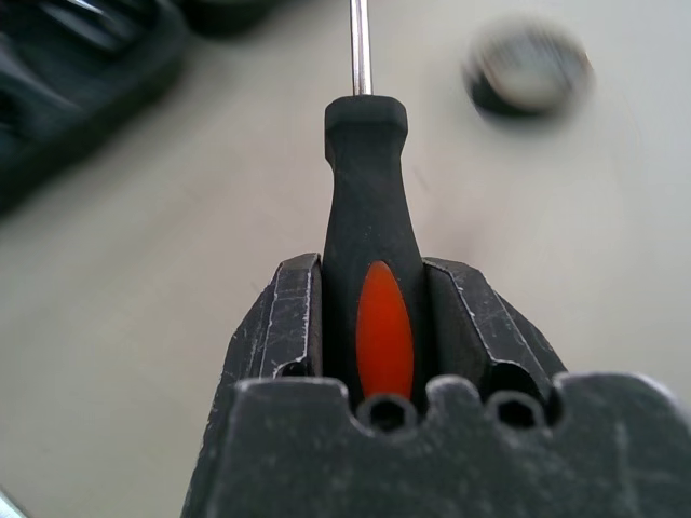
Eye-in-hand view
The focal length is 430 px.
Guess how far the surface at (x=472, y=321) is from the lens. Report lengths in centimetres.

6.8 cm.

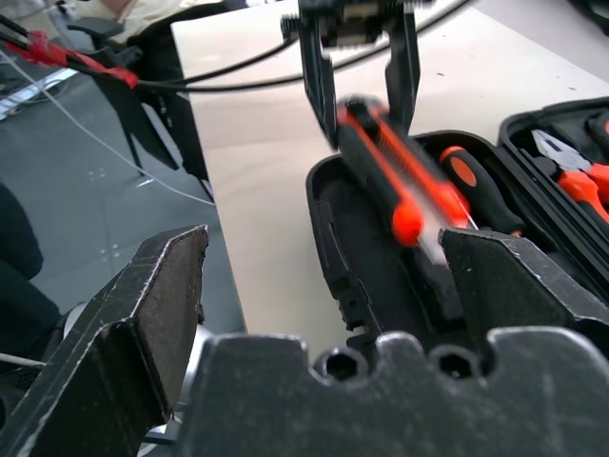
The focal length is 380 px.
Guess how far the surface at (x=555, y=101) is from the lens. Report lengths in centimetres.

34.5 cm.

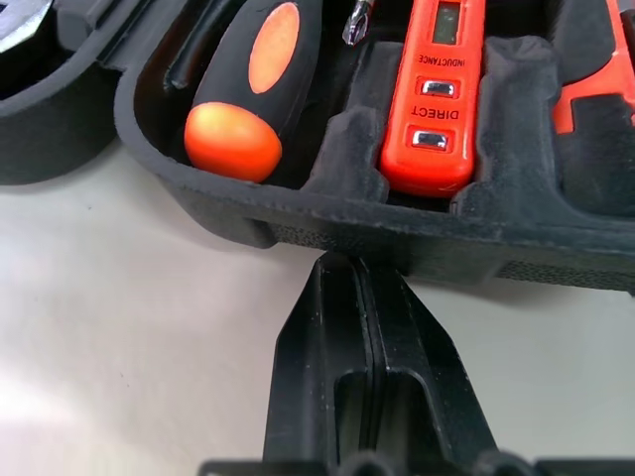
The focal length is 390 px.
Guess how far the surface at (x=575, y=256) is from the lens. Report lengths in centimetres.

6.5 cm.

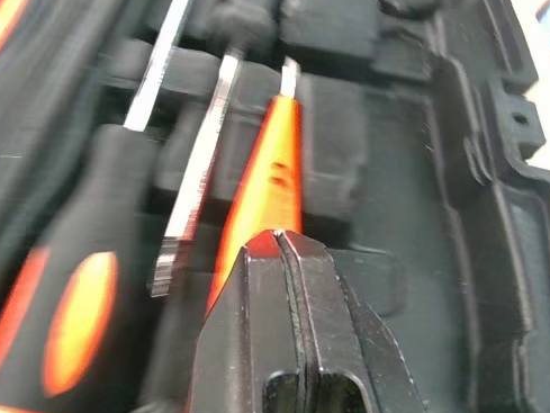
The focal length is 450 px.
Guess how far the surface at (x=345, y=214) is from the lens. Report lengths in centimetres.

12.2 cm.

